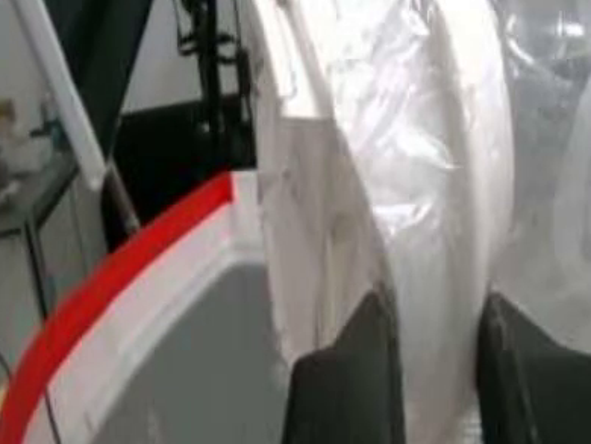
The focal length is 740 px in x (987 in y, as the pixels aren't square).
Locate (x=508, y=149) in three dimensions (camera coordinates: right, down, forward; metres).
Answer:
(0.035, -0.009, 0.121)

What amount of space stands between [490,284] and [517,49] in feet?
0.11

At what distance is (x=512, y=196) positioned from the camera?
12.3 cm

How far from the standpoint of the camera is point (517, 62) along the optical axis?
0.427 feet

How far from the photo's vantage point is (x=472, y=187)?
118 millimetres

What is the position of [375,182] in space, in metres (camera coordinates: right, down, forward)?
(0.013, -0.004, 0.119)

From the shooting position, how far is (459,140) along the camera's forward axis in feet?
0.39

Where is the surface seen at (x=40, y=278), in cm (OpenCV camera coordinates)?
(-58.5, 10.3, 178.9)

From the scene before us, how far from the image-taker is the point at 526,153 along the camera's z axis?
0.426 feet

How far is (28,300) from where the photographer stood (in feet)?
5.86

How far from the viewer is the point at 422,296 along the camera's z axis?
120 millimetres

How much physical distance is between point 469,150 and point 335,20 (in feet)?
0.09

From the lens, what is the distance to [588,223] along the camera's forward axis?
13.8 centimetres

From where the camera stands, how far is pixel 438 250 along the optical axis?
0.12 metres

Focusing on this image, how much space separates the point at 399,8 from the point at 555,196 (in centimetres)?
3.9
